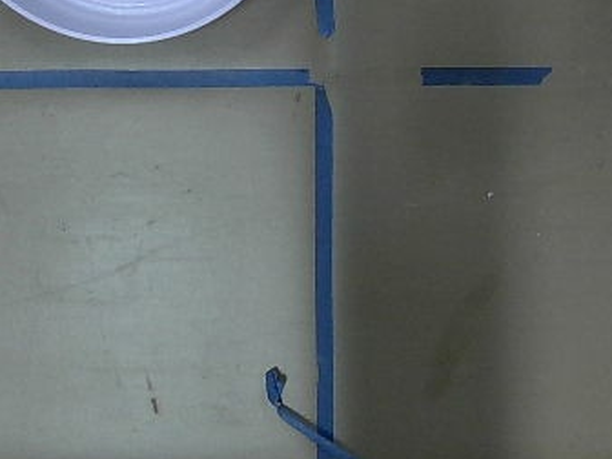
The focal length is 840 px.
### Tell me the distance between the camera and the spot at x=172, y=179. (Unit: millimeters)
489 millimetres

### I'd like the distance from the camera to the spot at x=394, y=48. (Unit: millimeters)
472 millimetres

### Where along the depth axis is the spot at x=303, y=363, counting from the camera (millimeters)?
511 millimetres

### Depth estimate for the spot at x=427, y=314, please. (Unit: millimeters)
504 millimetres

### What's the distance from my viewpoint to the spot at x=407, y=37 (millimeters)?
471 millimetres

